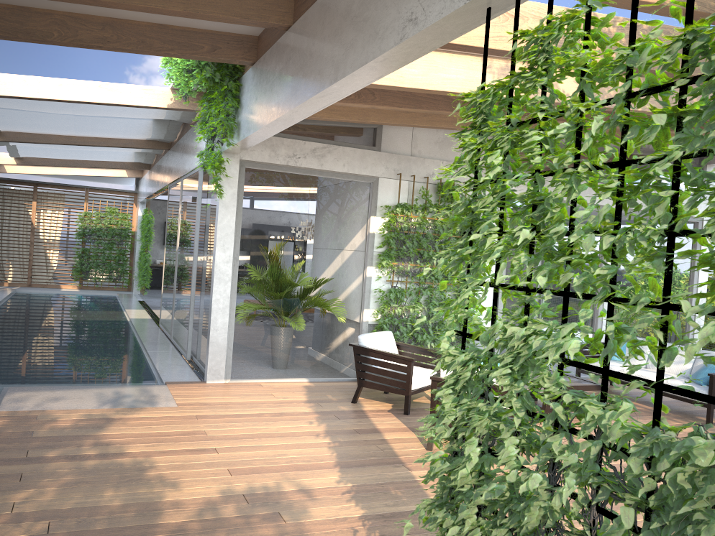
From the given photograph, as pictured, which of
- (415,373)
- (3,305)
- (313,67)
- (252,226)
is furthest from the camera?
(3,305)

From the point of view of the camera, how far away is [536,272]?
7.33 ft

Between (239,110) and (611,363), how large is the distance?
586 centimetres

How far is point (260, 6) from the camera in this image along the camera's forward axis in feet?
16.3

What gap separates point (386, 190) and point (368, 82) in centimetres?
434

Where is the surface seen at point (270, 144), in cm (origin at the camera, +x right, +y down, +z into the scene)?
(-104, -148, 763)

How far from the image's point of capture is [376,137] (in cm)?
819

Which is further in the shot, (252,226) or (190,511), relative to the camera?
(252,226)

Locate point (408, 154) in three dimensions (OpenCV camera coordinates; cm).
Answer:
(68, -150, 839)

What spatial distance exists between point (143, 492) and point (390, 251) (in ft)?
15.6

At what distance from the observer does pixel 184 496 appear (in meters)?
4.10

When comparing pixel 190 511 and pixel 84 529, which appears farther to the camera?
pixel 190 511

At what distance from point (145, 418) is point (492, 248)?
14.4 feet

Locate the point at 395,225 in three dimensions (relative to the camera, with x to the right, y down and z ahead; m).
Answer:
(0.48, -0.54, 8.19)

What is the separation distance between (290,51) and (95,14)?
1919 mm

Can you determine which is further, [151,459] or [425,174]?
[425,174]

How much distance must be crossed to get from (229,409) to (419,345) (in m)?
2.95

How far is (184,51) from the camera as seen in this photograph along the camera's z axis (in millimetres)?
5904

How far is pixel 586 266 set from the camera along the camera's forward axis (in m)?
2.11

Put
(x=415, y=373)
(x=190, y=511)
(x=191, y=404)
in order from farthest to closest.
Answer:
(x=415, y=373) → (x=191, y=404) → (x=190, y=511)

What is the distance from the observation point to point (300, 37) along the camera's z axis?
15.8 feet

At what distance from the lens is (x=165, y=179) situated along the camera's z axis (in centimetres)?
1269

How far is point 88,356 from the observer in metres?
9.08
